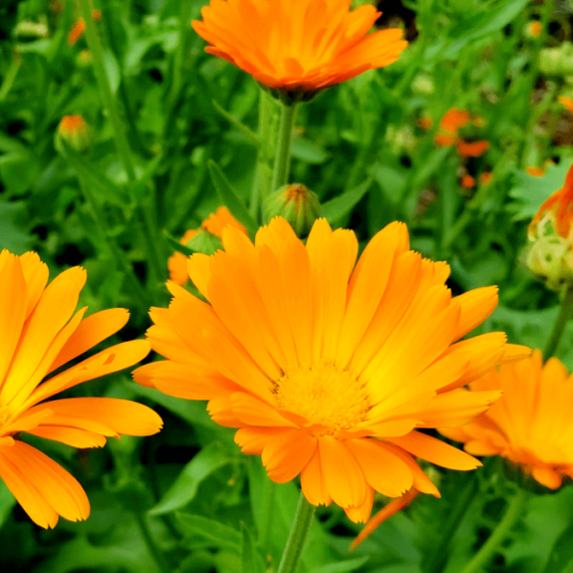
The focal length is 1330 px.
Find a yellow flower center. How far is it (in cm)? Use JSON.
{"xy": [324, 396], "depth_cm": 21.1}
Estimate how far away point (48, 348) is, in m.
0.201
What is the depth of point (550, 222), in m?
0.270
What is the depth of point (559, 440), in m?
0.266
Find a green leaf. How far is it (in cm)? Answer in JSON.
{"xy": [193, 477], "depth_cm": 28.1}
